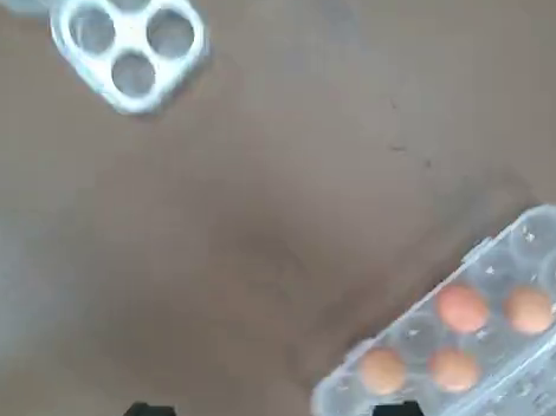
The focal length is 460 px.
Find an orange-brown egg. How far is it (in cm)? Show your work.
Location: (382, 370)
Edge pixels: (371, 348), (393, 393)
Span in pixels = √((393 − 371)² + (393 − 348)²) = 50 px
Real span ≈ 4.6 cm
Distance from the camera = focal length × real span ÷ span in pixels = 460 × 4.6 ÷ 50 = 42.3 cm
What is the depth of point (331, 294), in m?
0.462
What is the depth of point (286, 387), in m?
0.493
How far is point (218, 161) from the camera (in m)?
0.429
